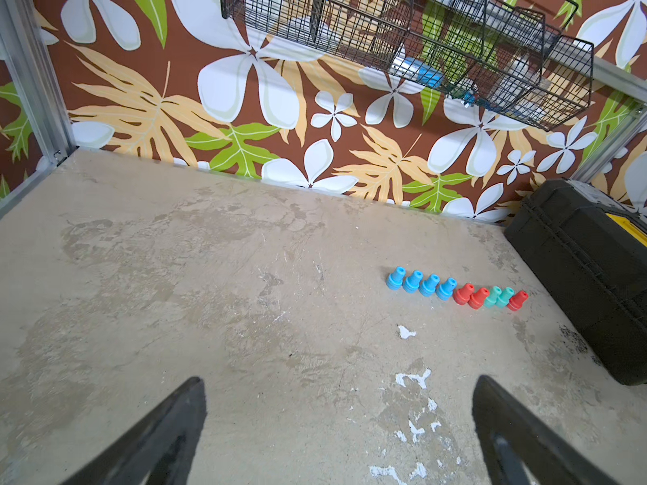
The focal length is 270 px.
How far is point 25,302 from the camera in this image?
1.057 feet

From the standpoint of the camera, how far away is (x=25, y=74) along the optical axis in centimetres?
44.5

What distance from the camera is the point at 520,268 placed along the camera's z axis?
2.084ft

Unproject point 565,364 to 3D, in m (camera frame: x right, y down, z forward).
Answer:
(0.436, 0.205, 0.461)

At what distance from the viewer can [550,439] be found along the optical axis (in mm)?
63

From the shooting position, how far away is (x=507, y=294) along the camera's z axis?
0.50m

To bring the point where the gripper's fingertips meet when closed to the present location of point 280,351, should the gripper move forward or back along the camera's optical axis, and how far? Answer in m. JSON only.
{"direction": "forward", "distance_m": 0.258}

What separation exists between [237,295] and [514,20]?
0.63 metres

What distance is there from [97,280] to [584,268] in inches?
32.62

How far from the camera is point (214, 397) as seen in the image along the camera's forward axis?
303 millimetres

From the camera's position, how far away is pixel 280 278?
17.00 inches

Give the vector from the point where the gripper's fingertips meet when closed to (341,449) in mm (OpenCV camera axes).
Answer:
(14, 162, 202)

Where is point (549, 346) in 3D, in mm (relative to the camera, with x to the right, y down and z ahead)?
(423, 182, 482)

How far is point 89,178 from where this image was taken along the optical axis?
47.2 centimetres

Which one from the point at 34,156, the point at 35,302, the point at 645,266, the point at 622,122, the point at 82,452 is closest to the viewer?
the point at 82,452

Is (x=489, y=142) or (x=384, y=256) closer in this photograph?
(x=384, y=256)

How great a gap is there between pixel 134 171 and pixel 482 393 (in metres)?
0.60

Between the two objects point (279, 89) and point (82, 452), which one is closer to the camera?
point (82, 452)

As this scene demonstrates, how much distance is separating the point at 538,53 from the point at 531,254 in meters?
0.41

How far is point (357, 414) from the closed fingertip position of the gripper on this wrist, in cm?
27.2

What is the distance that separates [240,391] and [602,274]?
664 millimetres

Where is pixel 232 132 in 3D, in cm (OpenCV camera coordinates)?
(-18.3, -20.9, 56.3)

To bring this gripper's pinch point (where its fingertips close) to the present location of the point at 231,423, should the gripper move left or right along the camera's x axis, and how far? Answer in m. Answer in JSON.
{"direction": "left", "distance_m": 0.100}

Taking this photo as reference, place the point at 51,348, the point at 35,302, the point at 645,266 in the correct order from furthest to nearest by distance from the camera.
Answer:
the point at 645,266
the point at 35,302
the point at 51,348

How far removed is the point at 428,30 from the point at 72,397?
0.67 meters

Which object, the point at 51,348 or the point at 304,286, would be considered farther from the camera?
the point at 304,286

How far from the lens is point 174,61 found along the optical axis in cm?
47.5
